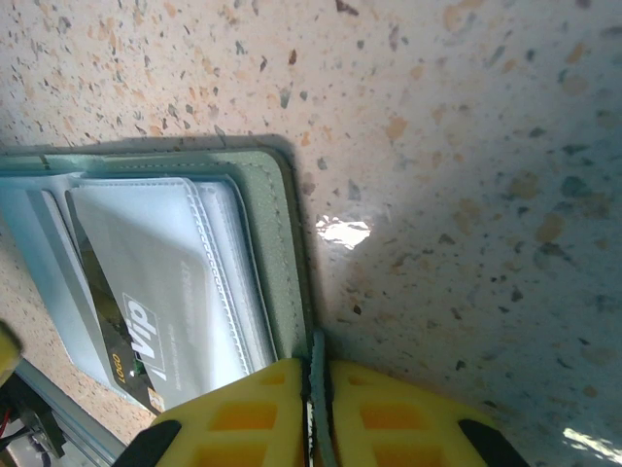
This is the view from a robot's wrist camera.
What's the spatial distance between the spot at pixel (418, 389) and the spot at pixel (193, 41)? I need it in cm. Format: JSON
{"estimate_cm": 8.2}

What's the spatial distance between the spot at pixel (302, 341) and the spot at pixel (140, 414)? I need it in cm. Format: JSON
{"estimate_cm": 15.0}

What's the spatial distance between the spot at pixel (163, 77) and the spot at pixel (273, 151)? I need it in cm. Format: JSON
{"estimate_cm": 3.3}

